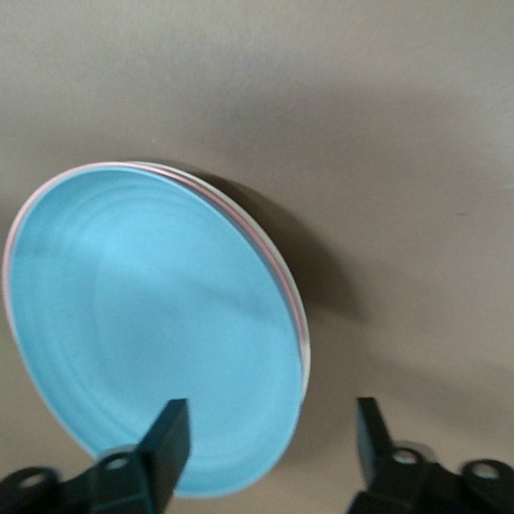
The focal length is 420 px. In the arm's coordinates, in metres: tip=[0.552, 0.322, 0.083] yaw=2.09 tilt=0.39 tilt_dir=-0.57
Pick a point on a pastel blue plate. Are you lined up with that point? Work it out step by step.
Pastel blue plate: pixel (150, 296)
Spot straight below the gripper: (312, 353)
Error right in the picture ≈ -0.112 m
Error up in the picture ≈ 0.010 m
Picture right, in the arm's axes = (cos(yaw), sin(yaw)) = (cos(2.09), sin(2.09)) = (-0.496, 0.868)
Picture up, in the arm's axes = (-sin(yaw), cos(yaw)) = (-0.868, -0.496)
Move = error right · picture right + error up · picture up = -0.112 · (-0.496, 0.868) + 0.010 · (-0.868, -0.496) = (0.047, -0.102) m
Goal = tip + move = (0.552, 0.322) + (0.047, -0.102) = (0.599, 0.220) m
Length of the move = √(0.047² + (-0.102)²) = 0.112 m
Lined up (within 0.02 m)? 0.112 ≥ 0.02, so no
